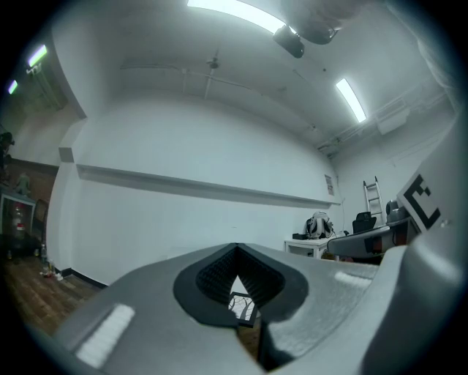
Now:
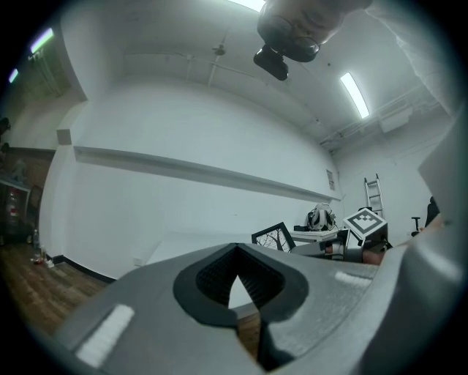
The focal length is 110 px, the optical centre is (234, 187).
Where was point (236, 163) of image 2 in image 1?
[233, 178]
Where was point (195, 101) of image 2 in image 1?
[192, 116]
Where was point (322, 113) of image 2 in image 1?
[319, 119]
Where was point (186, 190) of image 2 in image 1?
[186, 206]
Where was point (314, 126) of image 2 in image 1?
[311, 132]
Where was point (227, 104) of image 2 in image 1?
[223, 117]
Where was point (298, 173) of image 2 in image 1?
[295, 182]
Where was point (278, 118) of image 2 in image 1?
[274, 127]
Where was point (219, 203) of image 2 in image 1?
[217, 217]
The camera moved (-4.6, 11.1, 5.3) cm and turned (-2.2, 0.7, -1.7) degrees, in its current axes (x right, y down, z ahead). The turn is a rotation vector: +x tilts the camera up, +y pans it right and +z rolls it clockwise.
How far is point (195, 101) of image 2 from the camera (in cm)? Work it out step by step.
Same point in image 1: (192, 116)
Lens distortion: too large to triangulate
Depth by eye ≈ 118.1 cm
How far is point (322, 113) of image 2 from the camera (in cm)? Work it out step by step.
Same point in image 1: (319, 119)
Lens distortion: too large to triangulate
Depth by eye ≈ 171.5 cm
